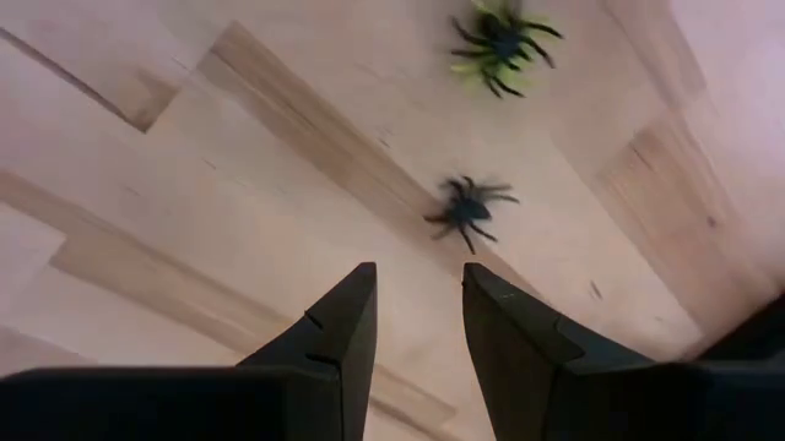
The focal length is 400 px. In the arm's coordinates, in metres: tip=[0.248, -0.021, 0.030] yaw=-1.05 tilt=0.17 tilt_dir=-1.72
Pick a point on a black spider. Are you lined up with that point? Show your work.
Black spider: at (470, 210)
Where the gripper would land: (404, 216)
Error right in the picture ≈ 0.026 m
Error up in the picture ≈ 0.000 m
Picture right, in the arm's axes = (cos(yaw), sin(yaw)) = (cos(-1.05), sin(-1.05)) = (0.498, -0.867)
Picture up, in the arm's axes = (-sin(yaw), cos(yaw)) = (0.867, 0.498)
Move = error right * picture right + error up * picture up = 0.026 * (0.498, -0.867) + 0.000 * (0.867, 0.498) = (0.013, -0.023) m
Goal = tip + move = (0.248, -0.021) + (0.013, -0.023) = (0.261, -0.044) m
Distance to move = sqrt(0.013^2 + (-0.023)^2) = 0.026 m
Lined up (within 0.02 m)? 0.026 >= 0.02, so no
